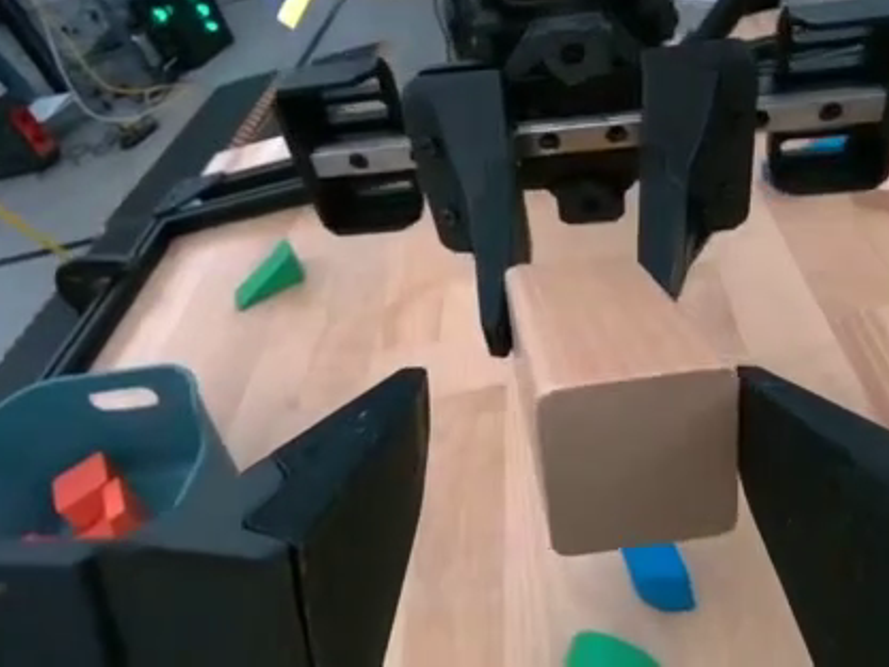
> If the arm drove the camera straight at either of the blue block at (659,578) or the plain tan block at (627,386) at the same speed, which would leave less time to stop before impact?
the plain tan block
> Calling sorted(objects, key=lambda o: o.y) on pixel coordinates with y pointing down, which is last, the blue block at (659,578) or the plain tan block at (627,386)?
the blue block
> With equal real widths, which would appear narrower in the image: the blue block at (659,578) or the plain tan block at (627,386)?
the blue block
